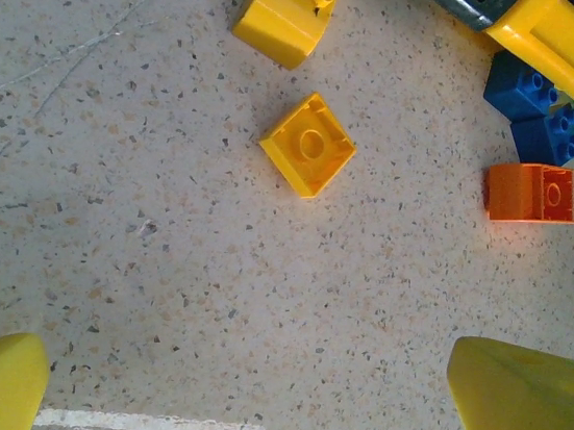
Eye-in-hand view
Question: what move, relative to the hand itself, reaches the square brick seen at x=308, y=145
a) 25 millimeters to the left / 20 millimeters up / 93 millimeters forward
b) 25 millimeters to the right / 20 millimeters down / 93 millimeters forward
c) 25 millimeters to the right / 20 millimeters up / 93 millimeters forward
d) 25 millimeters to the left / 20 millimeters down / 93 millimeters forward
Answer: c)

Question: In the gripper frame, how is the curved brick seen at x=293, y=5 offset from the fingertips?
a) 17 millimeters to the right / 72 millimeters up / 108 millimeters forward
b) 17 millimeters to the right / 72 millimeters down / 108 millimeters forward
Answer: a)

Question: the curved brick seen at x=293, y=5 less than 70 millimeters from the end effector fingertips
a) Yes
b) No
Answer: b)

